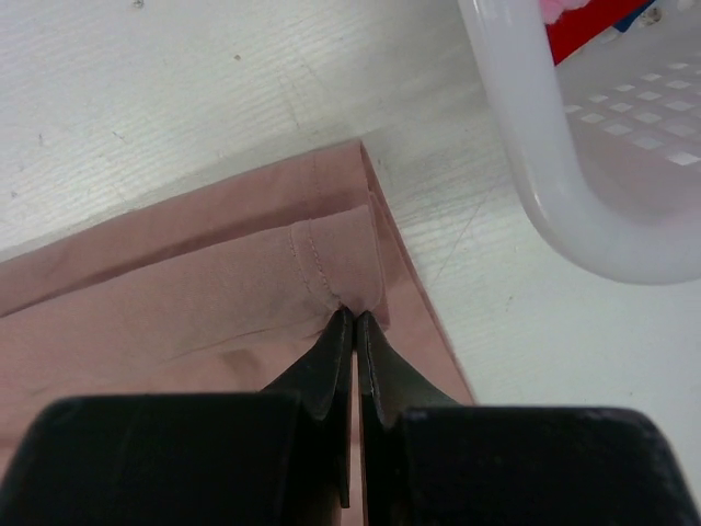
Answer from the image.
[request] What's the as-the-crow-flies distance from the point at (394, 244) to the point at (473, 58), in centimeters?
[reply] approx. 8.3 centimeters
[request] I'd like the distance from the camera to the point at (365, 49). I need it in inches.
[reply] approx. 6.8 inches
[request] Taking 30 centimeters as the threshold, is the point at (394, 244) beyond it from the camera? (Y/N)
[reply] N
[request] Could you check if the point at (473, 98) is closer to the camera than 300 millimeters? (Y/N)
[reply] Y
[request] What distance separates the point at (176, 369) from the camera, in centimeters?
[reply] approx. 19.6 centimeters
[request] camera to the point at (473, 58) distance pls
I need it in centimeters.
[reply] approx. 17.5 centimeters
